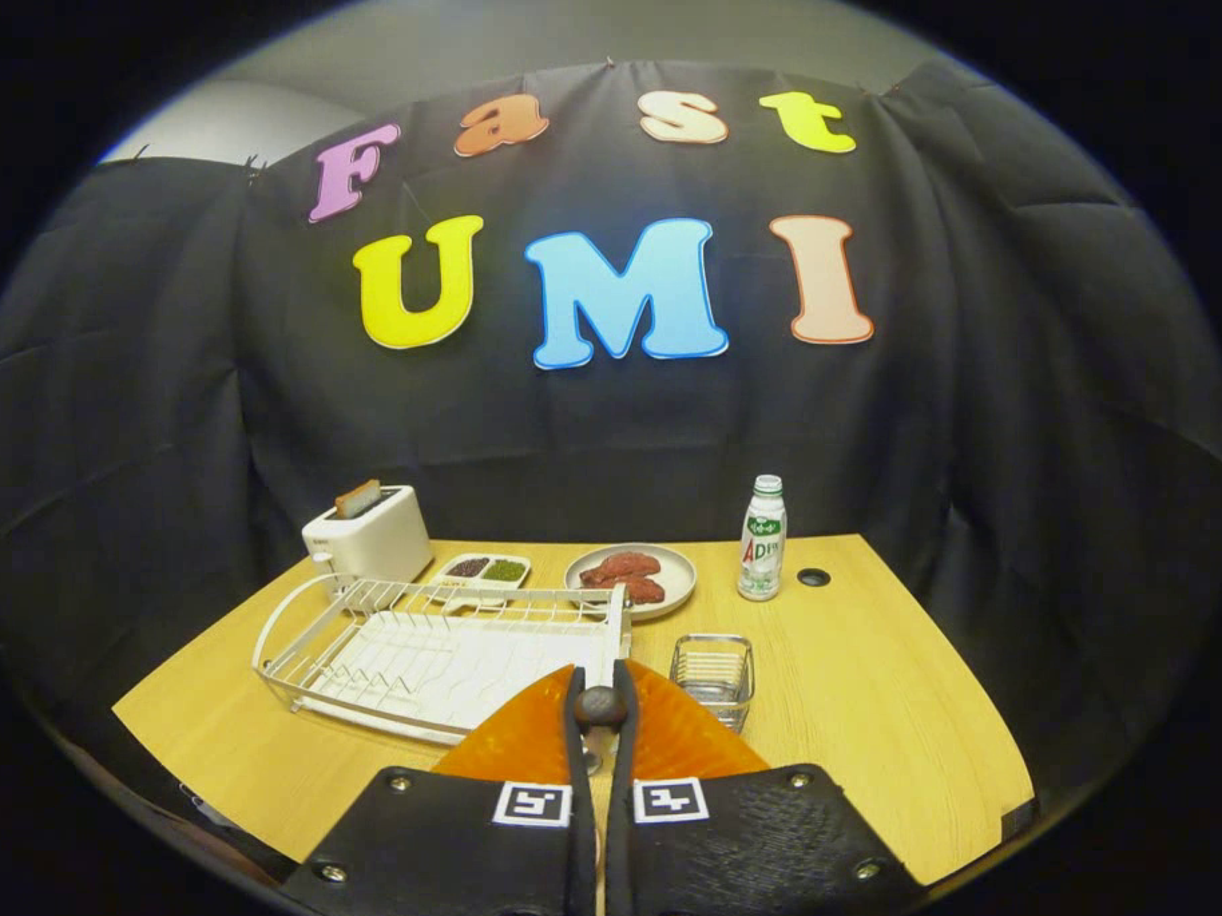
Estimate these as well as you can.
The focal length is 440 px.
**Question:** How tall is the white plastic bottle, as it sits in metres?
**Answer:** 0.196 meters

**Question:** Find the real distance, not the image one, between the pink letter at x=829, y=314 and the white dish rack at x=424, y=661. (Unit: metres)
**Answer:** 0.896 meters

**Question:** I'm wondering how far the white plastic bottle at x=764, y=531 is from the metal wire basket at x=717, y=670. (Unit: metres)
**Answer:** 0.216 meters

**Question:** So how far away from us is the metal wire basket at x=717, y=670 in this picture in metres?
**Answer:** 0.448 meters

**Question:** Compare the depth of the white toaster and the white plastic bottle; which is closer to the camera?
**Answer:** the white plastic bottle

